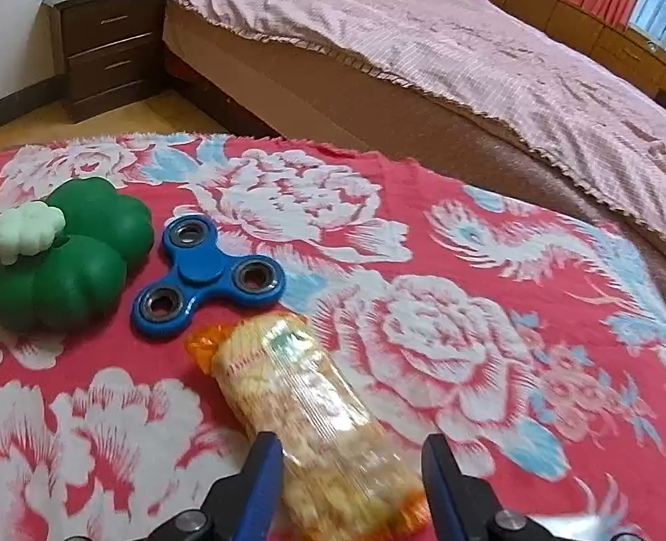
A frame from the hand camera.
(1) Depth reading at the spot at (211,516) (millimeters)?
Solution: Looks like 72 mm.
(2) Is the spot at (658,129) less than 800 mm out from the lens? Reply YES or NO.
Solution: NO.
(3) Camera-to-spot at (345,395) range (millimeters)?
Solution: I'd say 140 mm.
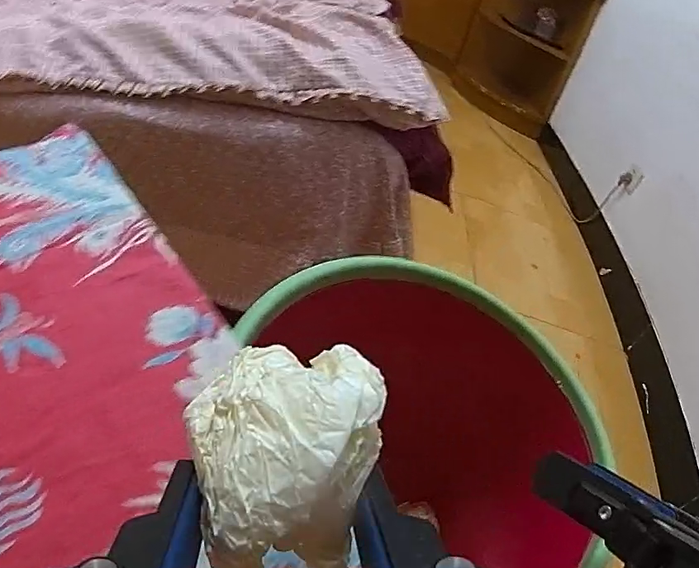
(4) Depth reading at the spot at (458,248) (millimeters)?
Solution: Looks like 1363 mm.
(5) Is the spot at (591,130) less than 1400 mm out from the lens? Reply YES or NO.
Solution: NO.
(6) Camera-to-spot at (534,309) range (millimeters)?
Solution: I'd say 1276 mm.
